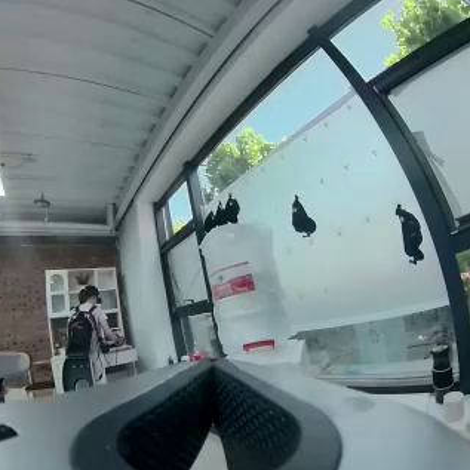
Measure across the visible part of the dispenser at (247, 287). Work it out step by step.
Physical span ≈ 24.1 cm
Edges: (213, 294), (280, 281)
Span in pixels = √((280 - 213)² + (294 - 281)²) = 68 px
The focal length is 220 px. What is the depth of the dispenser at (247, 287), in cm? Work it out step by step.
Distance = focal length × physical span / span in pixels = 220 × 24.1 / 68 = 78.0 cm
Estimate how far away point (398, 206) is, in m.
0.907
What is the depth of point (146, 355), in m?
2.900
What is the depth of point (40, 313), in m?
2.849
